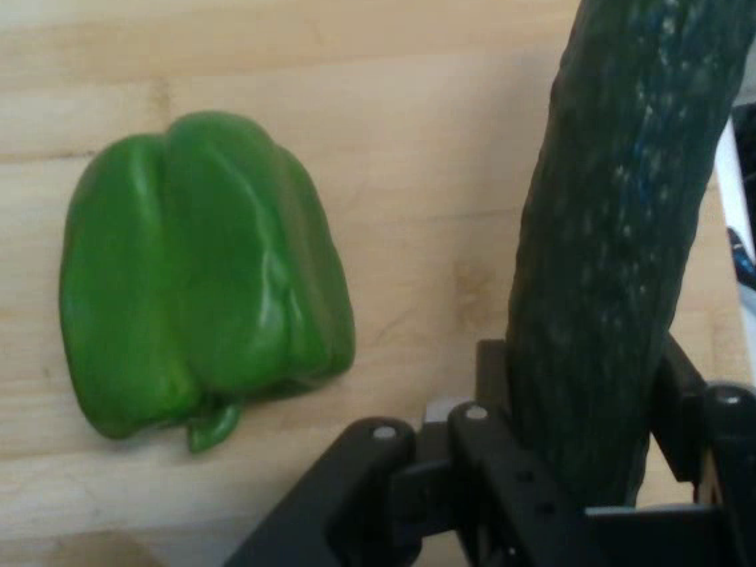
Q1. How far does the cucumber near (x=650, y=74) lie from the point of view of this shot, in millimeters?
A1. 142 millimeters.

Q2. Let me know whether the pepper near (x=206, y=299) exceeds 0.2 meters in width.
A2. No.

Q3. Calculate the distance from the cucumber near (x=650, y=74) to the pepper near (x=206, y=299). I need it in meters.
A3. 0.119 meters.

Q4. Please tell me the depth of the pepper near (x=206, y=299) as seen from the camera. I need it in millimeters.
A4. 200 millimeters.

